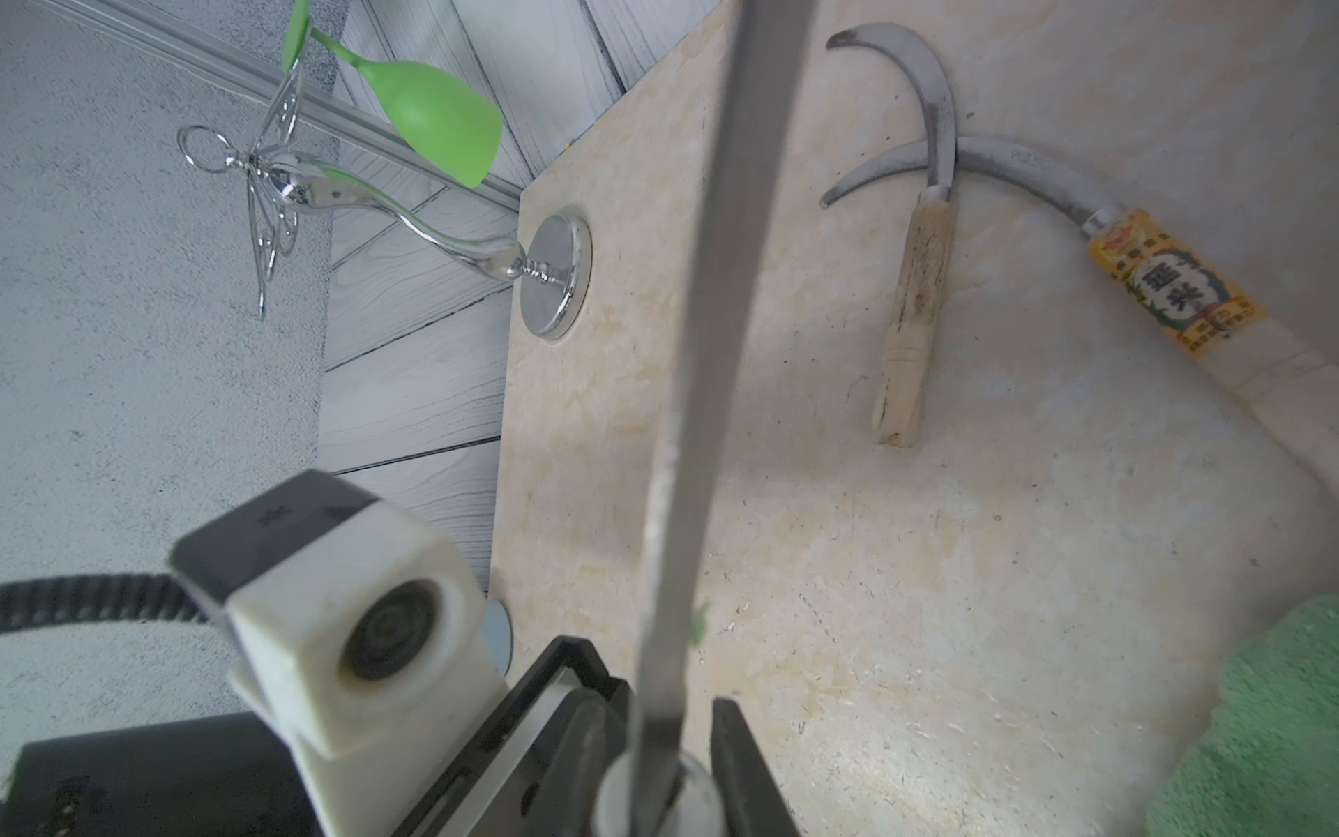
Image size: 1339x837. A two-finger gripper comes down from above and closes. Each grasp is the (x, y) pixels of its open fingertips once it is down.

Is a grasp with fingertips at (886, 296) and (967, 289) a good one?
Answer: Yes

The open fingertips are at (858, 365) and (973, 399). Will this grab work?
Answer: Yes

